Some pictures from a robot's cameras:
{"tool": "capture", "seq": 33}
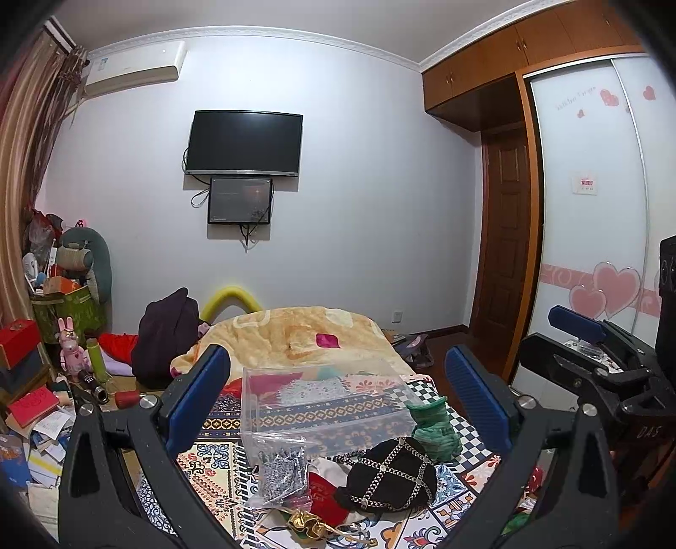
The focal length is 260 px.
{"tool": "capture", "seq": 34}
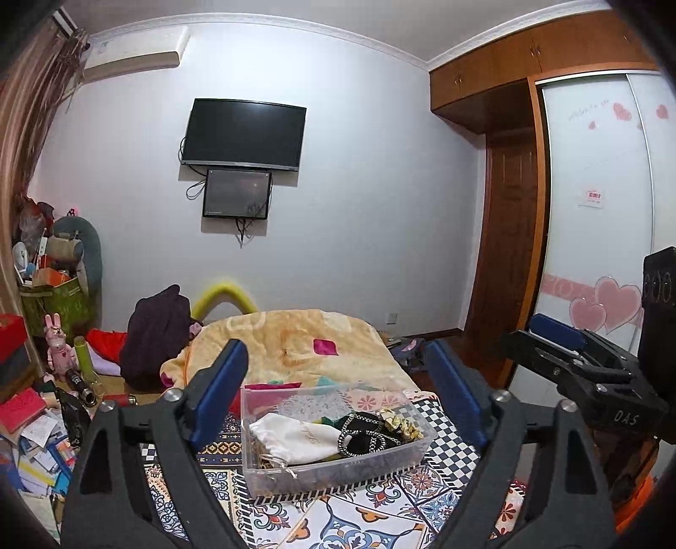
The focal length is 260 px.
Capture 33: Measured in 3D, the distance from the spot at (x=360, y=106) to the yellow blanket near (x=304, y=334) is 1687 mm.
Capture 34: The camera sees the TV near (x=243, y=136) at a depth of 1321 mm.
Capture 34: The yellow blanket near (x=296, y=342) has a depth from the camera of 865 mm.
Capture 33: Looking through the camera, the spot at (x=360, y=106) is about 1677 mm away.
